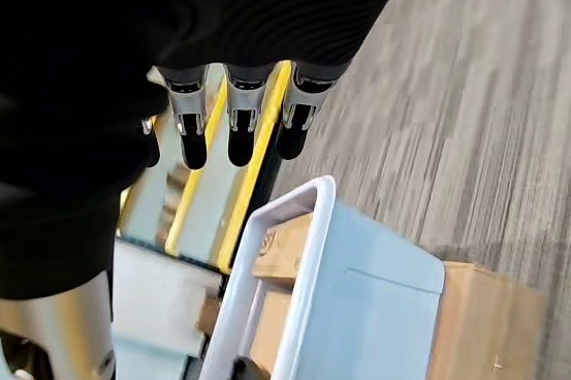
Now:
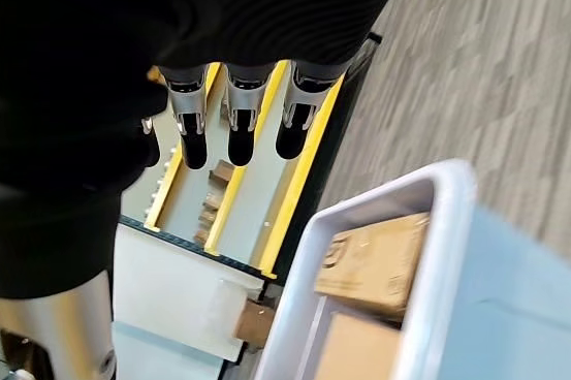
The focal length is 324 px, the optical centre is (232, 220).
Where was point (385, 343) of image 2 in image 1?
hidden
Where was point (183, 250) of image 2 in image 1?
[147, 251]
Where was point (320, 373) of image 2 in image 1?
[257, 340]
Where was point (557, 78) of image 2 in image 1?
[439, 98]
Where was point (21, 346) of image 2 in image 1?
on the gripper
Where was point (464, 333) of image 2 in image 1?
[331, 289]
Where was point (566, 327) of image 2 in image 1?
[404, 284]
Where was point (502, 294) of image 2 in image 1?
[357, 263]
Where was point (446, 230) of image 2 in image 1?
[315, 222]
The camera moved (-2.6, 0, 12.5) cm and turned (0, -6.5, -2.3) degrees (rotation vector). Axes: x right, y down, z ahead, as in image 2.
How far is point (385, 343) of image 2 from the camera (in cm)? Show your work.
In image 1: hidden, so can't triangulate
Estimated depth ≈ 41.1 cm
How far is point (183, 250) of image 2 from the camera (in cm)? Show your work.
In image 1: (147, 251)
Lens distortion: small
Without the rotation = (147, 251) rotated by (0, 6.5, 2.3) degrees = (184, 248)
Shift in y = 248 - 250 = -2 px, too small to triangulate
Estimated depth ≈ 172.6 cm
